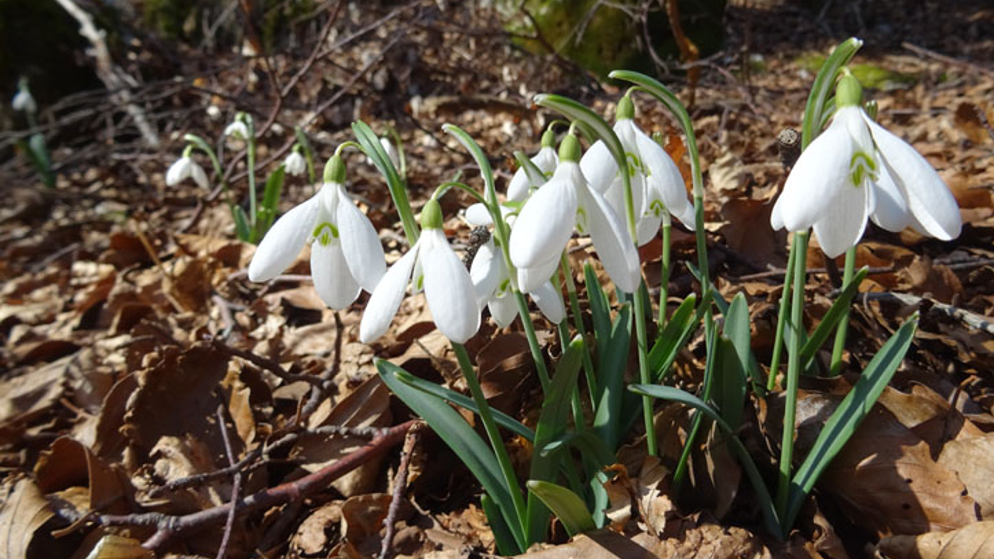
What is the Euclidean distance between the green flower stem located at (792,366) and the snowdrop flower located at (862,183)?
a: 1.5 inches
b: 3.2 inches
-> a
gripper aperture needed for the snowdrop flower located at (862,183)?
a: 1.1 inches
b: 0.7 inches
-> a
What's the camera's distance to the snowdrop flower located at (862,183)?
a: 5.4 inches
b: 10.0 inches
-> a
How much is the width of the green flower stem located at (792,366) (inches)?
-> 0.1 inches
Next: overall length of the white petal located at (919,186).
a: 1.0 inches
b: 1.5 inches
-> a
